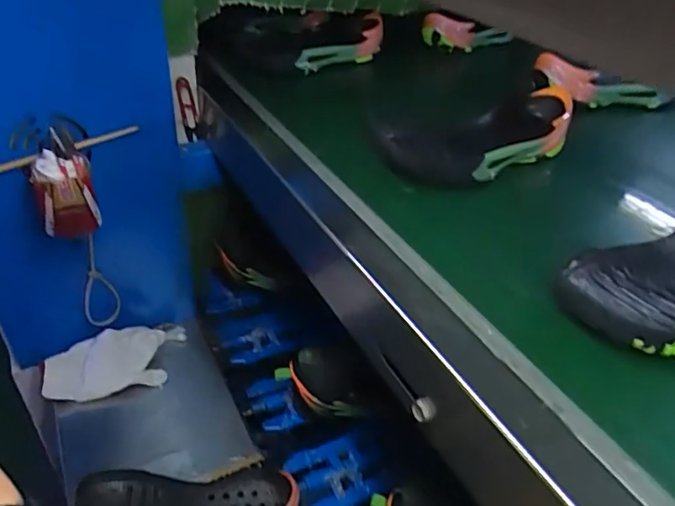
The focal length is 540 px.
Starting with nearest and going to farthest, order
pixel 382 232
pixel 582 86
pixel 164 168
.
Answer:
pixel 382 232 < pixel 582 86 < pixel 164 168

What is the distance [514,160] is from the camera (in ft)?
1.90

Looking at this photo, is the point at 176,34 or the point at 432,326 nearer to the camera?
the point at 432,326

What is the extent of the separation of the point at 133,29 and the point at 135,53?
3.9 centimetres

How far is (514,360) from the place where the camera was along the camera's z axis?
363 millimetres

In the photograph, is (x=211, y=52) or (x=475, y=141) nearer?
(x=475, y=141)

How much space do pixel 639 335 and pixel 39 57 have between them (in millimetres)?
881

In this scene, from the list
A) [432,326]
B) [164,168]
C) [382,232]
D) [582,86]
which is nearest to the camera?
[432,326]

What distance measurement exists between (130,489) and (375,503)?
0.29m

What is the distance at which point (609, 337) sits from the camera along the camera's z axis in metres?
0.37

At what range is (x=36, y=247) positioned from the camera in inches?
27.48

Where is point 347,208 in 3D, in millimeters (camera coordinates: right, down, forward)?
(9, -41, 502)

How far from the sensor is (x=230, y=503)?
632 mm

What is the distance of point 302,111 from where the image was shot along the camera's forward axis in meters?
1.02

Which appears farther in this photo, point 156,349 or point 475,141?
point 156,349

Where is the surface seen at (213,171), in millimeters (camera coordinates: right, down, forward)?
(-178, -118, 765)

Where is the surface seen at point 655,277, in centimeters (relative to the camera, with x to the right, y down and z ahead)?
(24.0, 1.9, 42.7)

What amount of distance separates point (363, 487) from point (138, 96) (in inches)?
25.38

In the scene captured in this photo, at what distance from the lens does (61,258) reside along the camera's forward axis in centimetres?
71.5

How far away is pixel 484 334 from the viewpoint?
1.269 feet

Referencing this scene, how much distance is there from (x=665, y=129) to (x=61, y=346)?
89.0 cm

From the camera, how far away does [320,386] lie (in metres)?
0.75

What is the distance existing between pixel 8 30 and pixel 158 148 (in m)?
0.29
